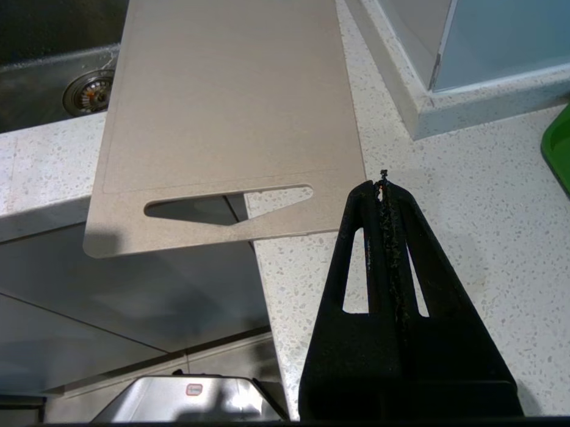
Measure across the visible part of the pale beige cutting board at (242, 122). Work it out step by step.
Real span ≈ 24.5 cm
Edges: (106, 122), (355, 122)
Span in the image = 355 - 106 = 249 px
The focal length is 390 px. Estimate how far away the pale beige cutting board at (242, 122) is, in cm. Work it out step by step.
Distance = focal length · real span / span in the image = 390 · 24.5 / 249 = 38.4 cm
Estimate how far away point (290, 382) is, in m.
0.279
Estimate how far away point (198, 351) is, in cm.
109.7
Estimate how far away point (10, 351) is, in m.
0.668
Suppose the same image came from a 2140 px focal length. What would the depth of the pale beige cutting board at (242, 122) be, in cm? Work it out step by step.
Distance = focal length · real span / span in the image = 2140 · 24.5 / 249 = 210.6 cm
